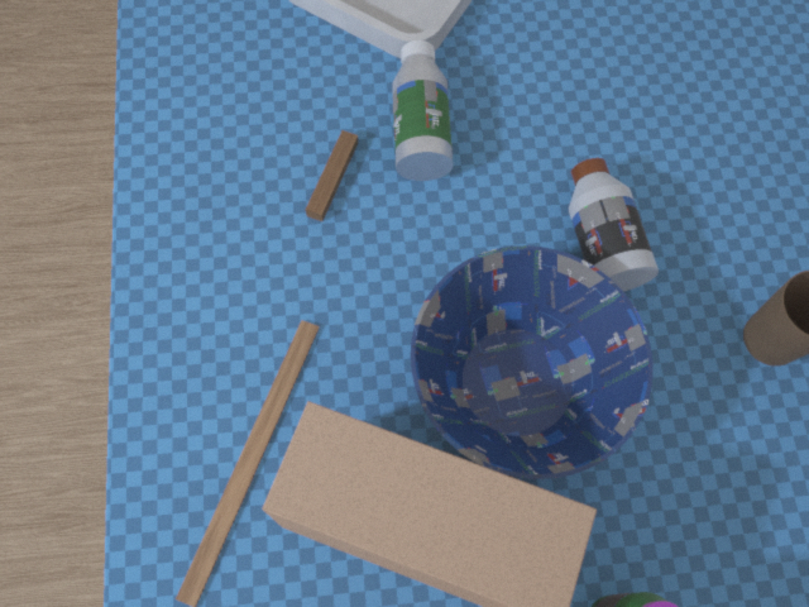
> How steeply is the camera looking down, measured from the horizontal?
about 69°
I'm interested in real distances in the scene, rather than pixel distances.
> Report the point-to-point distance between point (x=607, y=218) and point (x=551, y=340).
about 0.108 metres
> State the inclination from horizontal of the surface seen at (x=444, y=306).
about 60°
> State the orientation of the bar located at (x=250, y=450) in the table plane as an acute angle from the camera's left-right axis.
about 69°
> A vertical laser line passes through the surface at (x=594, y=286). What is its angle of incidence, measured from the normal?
about 62°
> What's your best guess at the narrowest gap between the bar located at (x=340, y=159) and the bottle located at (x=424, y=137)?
about 0.033 metres
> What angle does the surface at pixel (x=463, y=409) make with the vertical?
about 33°
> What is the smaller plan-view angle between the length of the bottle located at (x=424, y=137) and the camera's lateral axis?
about 88°
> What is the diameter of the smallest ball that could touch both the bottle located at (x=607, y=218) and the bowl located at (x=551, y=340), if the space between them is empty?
about 0.024 metres
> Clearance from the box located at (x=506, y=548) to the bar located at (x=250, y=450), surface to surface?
about 0.036 metres
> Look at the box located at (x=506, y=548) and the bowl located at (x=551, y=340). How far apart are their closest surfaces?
about 0.009 metres
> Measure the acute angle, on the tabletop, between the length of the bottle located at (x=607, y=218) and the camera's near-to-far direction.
about 16°
